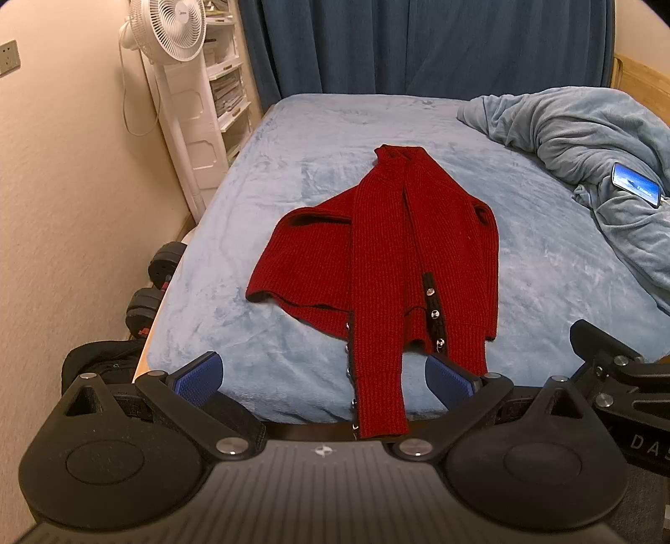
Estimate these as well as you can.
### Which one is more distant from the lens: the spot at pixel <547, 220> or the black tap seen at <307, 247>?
This photo doesn't show any black tap.

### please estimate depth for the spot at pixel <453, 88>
1304mm

